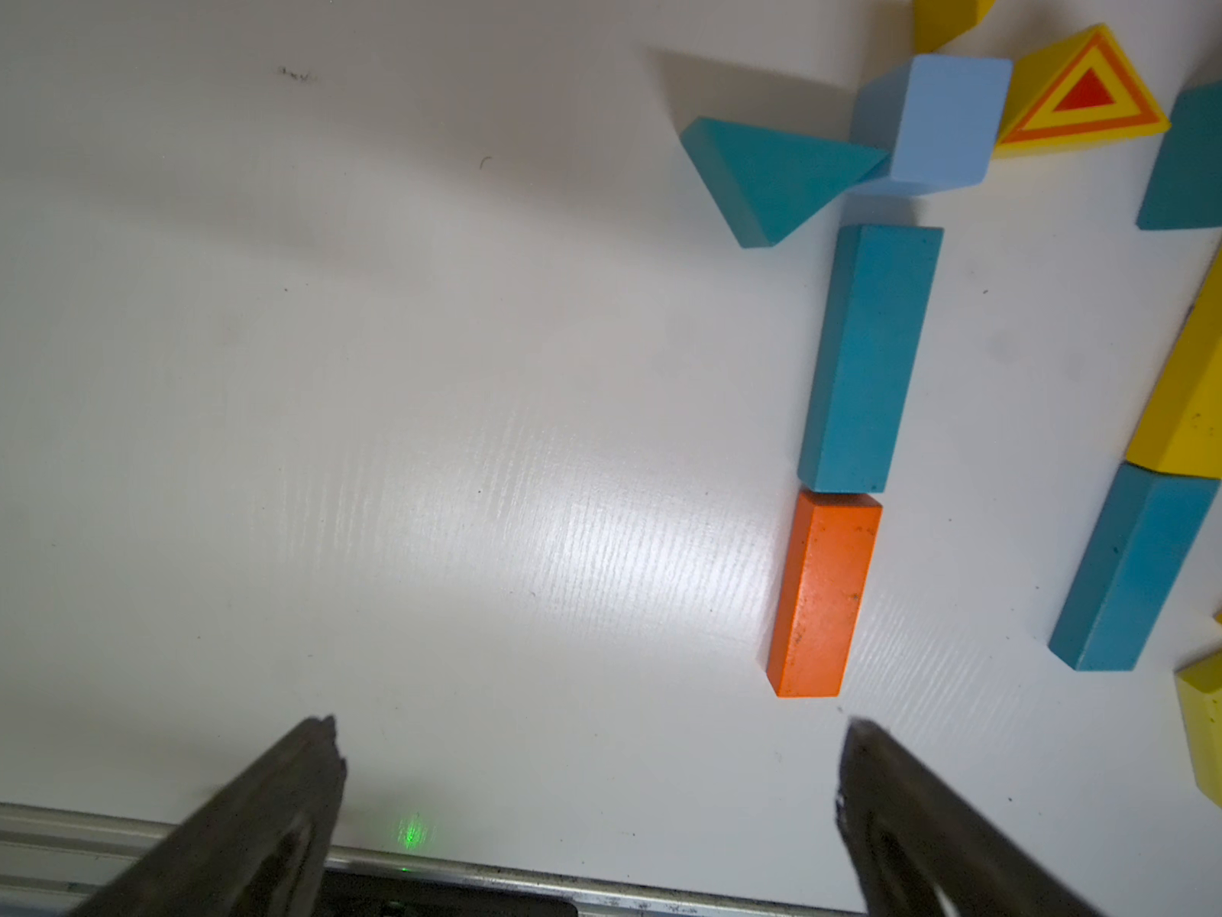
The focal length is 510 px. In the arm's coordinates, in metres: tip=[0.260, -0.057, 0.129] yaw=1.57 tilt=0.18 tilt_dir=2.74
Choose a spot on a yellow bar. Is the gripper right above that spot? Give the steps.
Yellow bar: pixel (1184, 412)
Where the gripper would land: (569, 496)
Gap right in the image ≈ 0.237 m
Gap up in the image ≈ 0.033 m
Image right, in the arm's axes = (cos(yaw), sin(yaw)) = (cos(1.57), sin(1.57)) = (0.001, 1.000)
Image up, in the arm's axes = (-sin(yaw), cos(yaw)) = (-1.000, 0.001)
Move = gap right · image right + gap up · image up = 0.237 · (0.001, 1.000) + 0.033 · (-1.000, 0.001) = (-0.033, 0.237) m
Goal = tip + move = (0.260, -0.057) + (-0.033, 0.237) = (0.227, 0.180) m
Distance to move = √((-0.033)² + 0.237²) = 0.239 m
Lined up (within 0.02 m)? 0.239 ≥ 0.02, so no
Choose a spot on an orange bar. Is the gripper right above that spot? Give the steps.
Orange bar: pixel (832, 536)
Where the gripper would land: (569, 496)
Gap right in the image ≈ 0.105 m
Gap up in the image ≈ -0.013 m
Image right, in the arm's axes = (cos(yaw), sin(yaw)) = (cos(1.57), sin(1.57)) = (0.001, 1.000)
Image up, in the arm's axes = (-sin(yaw), cos(yaw)) = (-1.000, 0.001)
Move = gap right · image right + gap up · image up = 0.105 · (0.001, 1.000) + (-0.013) · (-1.000, 0.001) = (0.013, 0.105) m
Goal = tip + move = (0.260, -0.057) + (0.013, 0.105) = (0.273, 0.048) m
Distance to move = √(0.013² + 0.105²) = 0.106 m
Lined up (within 0.02 m)? 0.106 ≥ 0.02, so no
